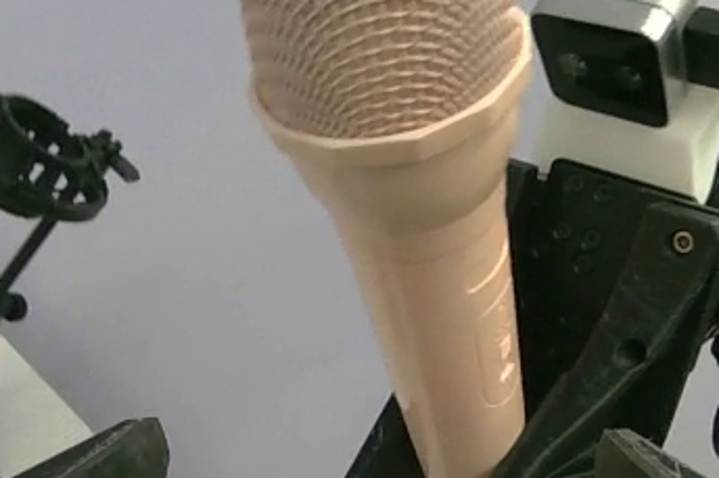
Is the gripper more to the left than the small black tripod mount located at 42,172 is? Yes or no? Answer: No.
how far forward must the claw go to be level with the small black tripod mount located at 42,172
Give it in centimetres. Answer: 25.5 cm.
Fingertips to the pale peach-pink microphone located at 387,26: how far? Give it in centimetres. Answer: 7.1 cm.
